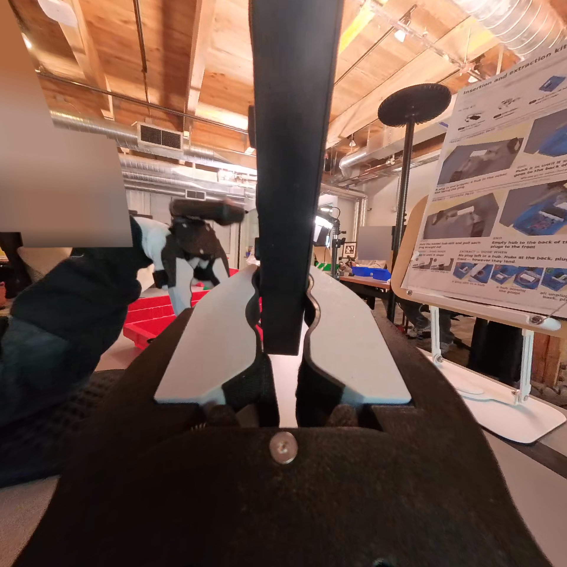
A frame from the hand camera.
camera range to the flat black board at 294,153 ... 0.069 metres
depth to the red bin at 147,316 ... 0.548 metres
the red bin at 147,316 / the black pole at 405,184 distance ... 1.651 metres
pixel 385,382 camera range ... 0.068 metres
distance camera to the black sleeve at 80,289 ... 0.298 metres
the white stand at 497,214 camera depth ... 0.388 metres
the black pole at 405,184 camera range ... 1.544 metres
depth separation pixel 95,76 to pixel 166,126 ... 1.467 metres
